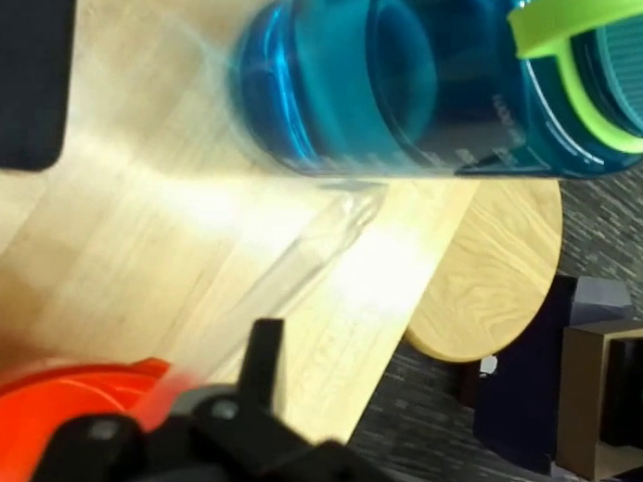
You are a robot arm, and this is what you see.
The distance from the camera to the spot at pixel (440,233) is 16 in.
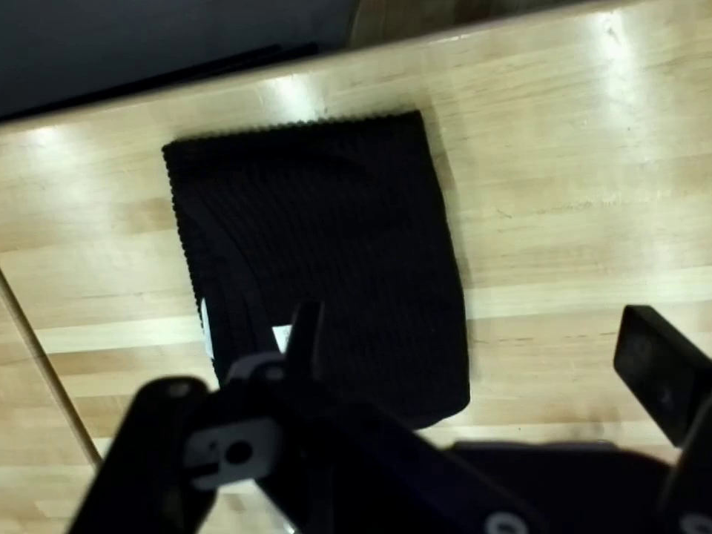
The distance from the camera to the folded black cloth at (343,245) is 15 in.
